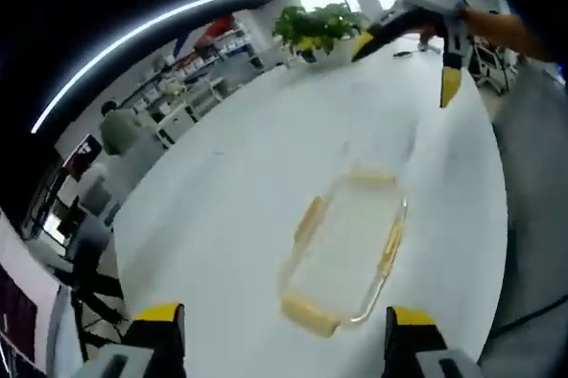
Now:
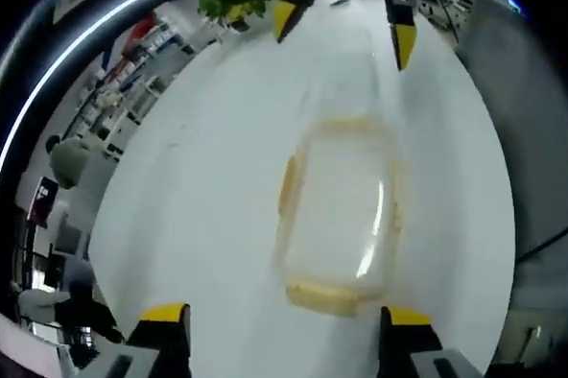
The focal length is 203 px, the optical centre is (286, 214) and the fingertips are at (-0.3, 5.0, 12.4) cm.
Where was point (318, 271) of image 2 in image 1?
[313, 294]
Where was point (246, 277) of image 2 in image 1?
[252, 286]
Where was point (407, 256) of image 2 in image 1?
[388, 299]
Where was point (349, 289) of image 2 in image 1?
[333, 313]
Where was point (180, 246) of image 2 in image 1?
[202, 247]
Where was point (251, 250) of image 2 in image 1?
[263, 265]
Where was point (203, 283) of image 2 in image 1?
[211, 284]
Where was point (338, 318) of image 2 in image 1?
[320, 337]
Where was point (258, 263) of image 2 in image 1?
[266, 277]
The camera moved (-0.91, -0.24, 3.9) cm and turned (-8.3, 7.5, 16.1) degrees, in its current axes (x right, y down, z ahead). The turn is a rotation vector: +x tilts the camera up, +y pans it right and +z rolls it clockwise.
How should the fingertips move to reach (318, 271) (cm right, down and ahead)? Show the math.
Same point in image 1: (313, 294)
Lens distortion: too large to triangulate
Depth by eye ~ 17.4 cm
Right of the camera ~ 2.9 cm
Down from the camera ~ 5.2 cm
Offset = (right, down, depth) - fingertips = (2.9, 5.2, 17.4) - (-0.3, 5.0, 12.4) = (3.2, 0.2, 5.0) cm
Would closing now pinch that exact spot? no
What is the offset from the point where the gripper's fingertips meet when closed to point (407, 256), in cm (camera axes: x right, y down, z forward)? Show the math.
Same point in image 1: (388, 299)
Lens distortion: too large to triangulate
Depth by eye ~ 14.6 cm
Right of the camera ~ 10.2 cm
Down from the camera ~ 3.6 cm
Offset = (right, down, depth) - fingertips = (10.2, 3.6, 14.6) - (-0.3, 5.0, 12.4) = (10.5, -1.4, 2.2) cm
Would closing now pinch that exact spot? no
